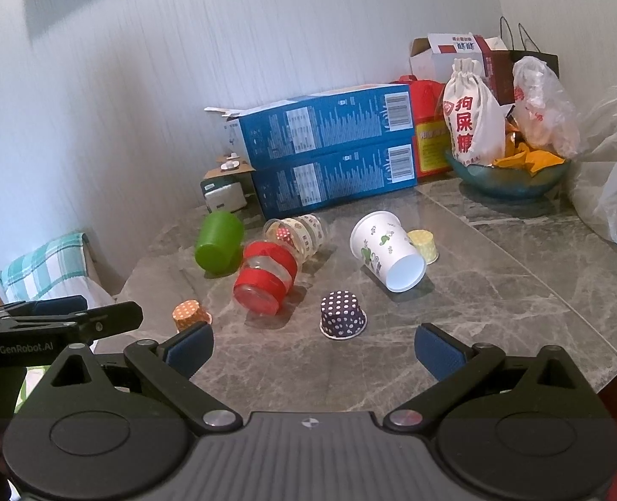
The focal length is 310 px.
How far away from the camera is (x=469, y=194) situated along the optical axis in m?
0.504

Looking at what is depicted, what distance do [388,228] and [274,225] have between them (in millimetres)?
155

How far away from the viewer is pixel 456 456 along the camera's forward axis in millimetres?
41

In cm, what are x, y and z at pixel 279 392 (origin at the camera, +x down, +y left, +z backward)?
(12.6, 2.6, -26.1)

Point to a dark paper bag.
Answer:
[548,62]

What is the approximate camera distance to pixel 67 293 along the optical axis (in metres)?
0.694

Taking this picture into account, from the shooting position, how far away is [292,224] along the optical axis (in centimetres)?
40.2

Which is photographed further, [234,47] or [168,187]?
[168,187]

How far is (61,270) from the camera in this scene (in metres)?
0.690

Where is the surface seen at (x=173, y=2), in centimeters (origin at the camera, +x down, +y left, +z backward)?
(-60.3, 33.3, -54.3)

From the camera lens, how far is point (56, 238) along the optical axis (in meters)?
0.753

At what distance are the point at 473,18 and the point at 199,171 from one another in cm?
90.6

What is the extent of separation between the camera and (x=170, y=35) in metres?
0.586

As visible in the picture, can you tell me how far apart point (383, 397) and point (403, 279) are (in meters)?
0.136

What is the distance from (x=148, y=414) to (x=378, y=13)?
2.922ft

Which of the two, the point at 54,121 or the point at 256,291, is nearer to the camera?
the point at 256,291

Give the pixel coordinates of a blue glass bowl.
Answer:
(510, 181)

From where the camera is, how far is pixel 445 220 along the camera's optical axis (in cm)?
44.8

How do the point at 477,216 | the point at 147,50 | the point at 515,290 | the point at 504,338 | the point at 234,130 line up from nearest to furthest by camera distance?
1. the point at 504,338
2. the point at 515,290
3. the point at 477,216
4. the point at 234,130
5. the point at 147,50
